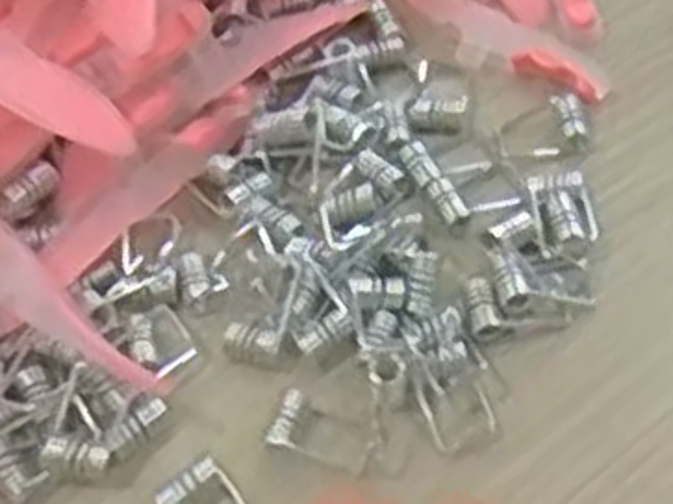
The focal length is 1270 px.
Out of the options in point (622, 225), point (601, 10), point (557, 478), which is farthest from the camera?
point (601, 10)

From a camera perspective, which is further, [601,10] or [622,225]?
[601,10]

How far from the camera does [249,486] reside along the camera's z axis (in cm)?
27.4

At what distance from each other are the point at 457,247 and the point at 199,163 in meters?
0.06

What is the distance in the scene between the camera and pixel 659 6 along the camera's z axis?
0.33 m

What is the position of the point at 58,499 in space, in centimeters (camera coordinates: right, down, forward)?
(-5.7, 5.1, 28.1)

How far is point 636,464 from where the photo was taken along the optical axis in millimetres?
263

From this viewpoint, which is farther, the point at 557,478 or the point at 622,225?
the point at 622,225

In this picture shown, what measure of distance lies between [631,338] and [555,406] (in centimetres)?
2.4

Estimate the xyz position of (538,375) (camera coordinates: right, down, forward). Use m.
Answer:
(0.044, 0.027, 0.278)

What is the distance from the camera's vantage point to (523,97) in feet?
1.05

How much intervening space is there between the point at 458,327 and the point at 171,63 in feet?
0.32

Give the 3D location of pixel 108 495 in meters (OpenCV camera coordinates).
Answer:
(-0.046, 0.051, 0.280)

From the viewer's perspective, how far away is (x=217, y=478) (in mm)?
276

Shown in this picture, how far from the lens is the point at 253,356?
0.29 metres

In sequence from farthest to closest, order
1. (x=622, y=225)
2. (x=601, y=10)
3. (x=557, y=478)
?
(x=601, y=10)
(x=622, y=225)
(x=557, y=478)

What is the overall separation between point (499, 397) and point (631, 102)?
8.8 cm

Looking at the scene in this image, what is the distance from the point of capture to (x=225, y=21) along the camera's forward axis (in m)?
0.34

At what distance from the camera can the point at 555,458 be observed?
267 mm

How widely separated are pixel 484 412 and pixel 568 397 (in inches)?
0.73

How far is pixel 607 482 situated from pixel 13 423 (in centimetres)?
12.4

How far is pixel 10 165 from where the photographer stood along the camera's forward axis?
30.3cm
